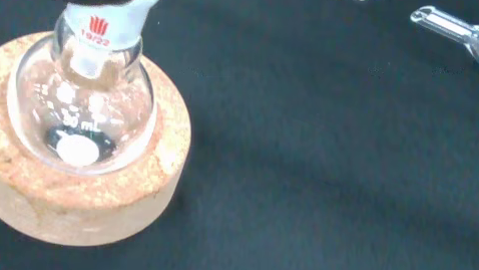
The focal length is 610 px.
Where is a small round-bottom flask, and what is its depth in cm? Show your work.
Location: (81, 104)
Opposite edges: (11, 74), (149, 81)
Apparent size = √((149 − 11)² + (81 − 74)²) = 138 px
True size ≈ 4.6 cm
Depth = focal length × true size / apparent size = 610 × 4.6 / 138 = 20.3 cm
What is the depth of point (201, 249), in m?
0.246
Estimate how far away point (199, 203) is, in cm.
25.5
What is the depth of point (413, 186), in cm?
30.4
